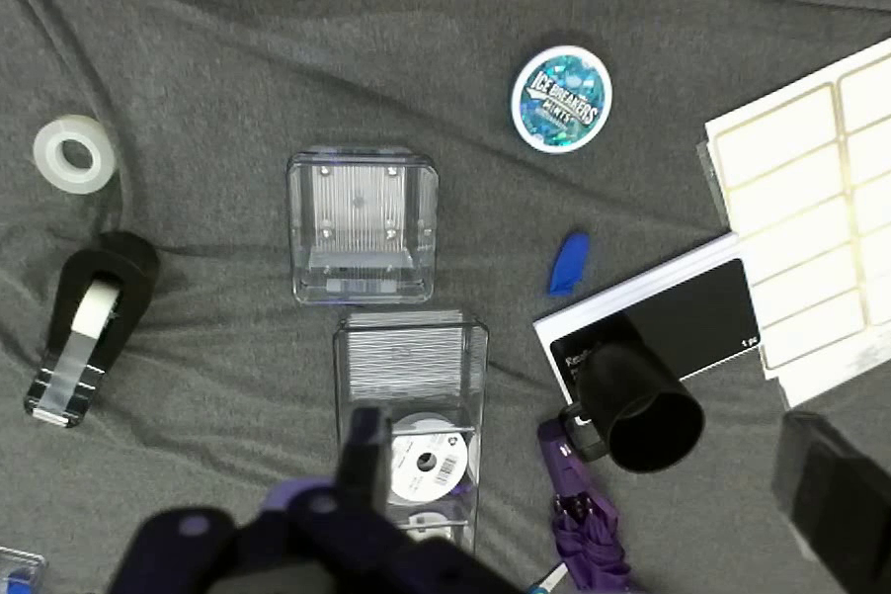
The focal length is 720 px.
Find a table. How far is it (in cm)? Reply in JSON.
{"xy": [237, 89], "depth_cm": 53.8}
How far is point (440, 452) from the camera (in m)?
0.69
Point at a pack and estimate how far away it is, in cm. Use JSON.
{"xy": [691, 306], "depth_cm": 68.1}
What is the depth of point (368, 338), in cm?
65.1
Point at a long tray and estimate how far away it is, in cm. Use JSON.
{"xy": [407, 365], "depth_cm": 67.1}
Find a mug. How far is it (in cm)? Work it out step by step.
Pixel: (637, 391)
Endpoints: (587, 352), (680, 460)
Apparent size = √((680 - 587)² + (460 - 352)²) = 143 px
Physical size ≈ 12.4 cm
Distance from the camera = focal length · physical size / apparent size = 720 · 12.4 / 143 = 62.4 cm
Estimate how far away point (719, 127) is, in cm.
60.6
